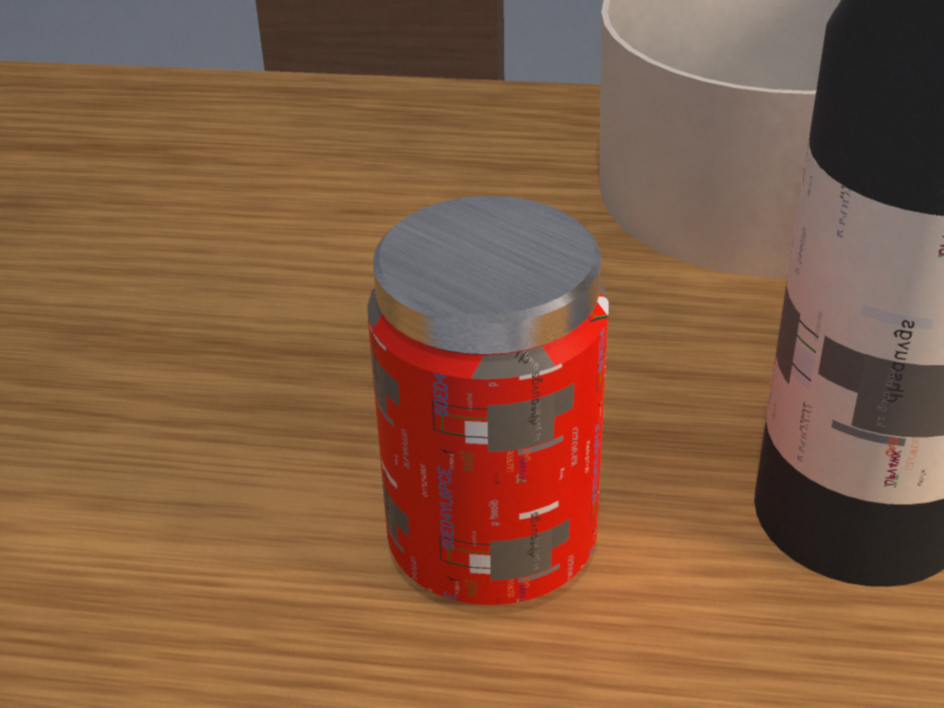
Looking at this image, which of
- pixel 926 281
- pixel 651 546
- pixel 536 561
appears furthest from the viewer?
pixel 651 546

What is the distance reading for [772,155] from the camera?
1.836 ft

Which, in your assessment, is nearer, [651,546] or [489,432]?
[489,432]

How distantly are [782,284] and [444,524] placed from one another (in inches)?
9.83

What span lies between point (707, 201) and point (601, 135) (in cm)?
8.2

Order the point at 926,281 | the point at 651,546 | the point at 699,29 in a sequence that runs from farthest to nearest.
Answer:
the point at 699,29, the point at 651,546, the point at 926,281

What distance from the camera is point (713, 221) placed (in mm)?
590

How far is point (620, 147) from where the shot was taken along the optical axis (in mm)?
613

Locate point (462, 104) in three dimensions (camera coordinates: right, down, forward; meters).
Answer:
(-0.006, -0.145, 0.748)

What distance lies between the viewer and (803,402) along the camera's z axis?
0.422 meters

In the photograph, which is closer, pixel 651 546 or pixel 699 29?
pixel 651 546

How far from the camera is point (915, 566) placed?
1.454ft

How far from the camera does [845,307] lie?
0.389m

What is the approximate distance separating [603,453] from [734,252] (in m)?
0.143

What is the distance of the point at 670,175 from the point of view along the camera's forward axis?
1.934 ft

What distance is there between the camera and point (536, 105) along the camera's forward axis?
74.5cm

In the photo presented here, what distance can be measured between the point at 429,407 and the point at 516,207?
0.074 m

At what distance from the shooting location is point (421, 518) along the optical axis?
1.387 feet

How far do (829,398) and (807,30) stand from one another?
0.343 metres

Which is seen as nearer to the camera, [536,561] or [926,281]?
[926,281]

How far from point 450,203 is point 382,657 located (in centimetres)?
15.2

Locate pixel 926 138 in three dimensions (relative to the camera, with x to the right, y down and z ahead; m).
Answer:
(0.122, -0.058, 0.346)

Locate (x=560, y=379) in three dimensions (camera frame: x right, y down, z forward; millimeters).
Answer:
(26, 8, 386)
